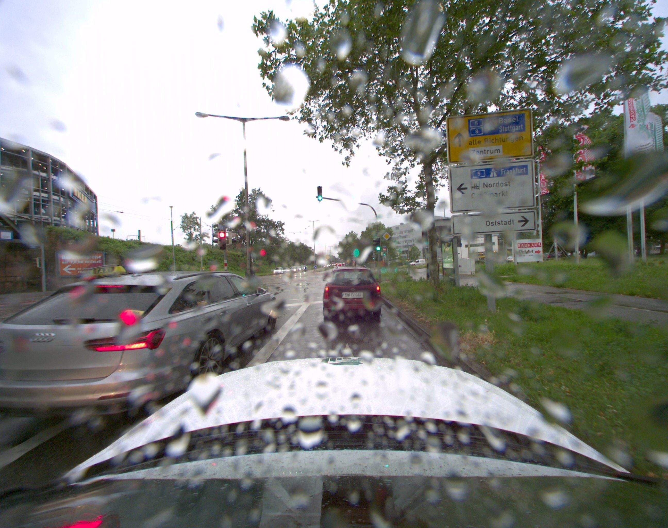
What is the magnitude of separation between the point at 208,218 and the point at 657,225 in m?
66.2

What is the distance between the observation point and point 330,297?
6.59m

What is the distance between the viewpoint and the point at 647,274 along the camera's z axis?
36.3ft

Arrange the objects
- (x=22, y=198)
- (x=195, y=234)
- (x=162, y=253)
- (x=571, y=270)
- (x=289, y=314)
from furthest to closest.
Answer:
(x=22, y=198) → (x=195, y=234) → (x=162, y=253) → (x=571, y=270) → (x=289, y=314)

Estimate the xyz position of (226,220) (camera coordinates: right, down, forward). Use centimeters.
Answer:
(-2794, -1032, 6205)

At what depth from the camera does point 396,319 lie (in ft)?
22.3

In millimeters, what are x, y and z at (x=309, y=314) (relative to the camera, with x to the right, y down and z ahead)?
(-790, 1398, 6802)

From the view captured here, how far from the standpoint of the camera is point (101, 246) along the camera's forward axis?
30587 mm

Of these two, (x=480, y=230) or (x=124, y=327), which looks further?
(x=480, y=230)

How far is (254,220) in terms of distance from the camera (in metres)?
59.2

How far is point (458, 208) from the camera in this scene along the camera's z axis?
6.18m

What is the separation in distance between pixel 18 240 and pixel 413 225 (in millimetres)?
40477

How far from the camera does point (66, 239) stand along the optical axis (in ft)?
92.4

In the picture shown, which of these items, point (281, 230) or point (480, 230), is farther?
point (281, 230)

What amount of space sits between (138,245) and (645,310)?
165 feet

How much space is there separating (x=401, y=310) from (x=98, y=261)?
123 ft

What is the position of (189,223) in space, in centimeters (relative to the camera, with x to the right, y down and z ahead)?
(-2698, -692, 4519)

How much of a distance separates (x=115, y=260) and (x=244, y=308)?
34315 millimetres

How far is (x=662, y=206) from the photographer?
737cm

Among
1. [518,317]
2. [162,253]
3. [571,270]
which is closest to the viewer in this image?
[518,317]

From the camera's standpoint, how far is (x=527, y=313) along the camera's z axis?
5539 millimetres

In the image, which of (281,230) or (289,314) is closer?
(289,314)

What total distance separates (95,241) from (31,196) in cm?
4345
